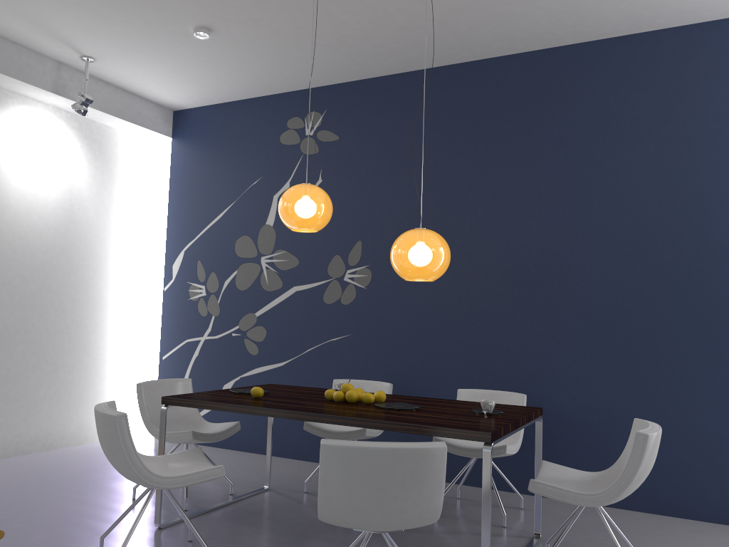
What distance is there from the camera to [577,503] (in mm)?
3038

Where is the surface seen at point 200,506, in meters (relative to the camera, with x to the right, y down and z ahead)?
(-1.10, 1.57, 4.25)

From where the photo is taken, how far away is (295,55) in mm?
5342

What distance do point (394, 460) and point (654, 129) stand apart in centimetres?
347

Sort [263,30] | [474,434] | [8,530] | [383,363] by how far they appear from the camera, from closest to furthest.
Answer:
[474,434] → [8,530] → [263,30] → [383,363]

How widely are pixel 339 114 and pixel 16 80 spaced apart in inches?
109

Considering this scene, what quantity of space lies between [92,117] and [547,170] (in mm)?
4352

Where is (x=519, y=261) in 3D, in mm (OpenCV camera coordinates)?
(1226, -93, 4999)

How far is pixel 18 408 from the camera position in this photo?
5.58 meters

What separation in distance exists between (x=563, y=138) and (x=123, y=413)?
373 cm

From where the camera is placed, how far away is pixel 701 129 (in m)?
4.49

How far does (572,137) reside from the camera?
16.0 ft

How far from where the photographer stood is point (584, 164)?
483 centimetres

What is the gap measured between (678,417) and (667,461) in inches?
12.3

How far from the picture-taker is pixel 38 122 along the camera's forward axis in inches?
228

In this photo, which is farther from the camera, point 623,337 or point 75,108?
point 75,108

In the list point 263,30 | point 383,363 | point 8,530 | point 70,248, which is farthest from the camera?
point 70,248

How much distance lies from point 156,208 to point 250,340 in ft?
6.73

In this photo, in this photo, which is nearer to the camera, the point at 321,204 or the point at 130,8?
the point at 321,204

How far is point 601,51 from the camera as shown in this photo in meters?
4.85

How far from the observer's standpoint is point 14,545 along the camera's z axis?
11.2ft

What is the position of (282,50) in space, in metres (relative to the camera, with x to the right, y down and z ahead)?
(-0.68, -1.85, 5.24)

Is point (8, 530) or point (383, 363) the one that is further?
point (383, 363)
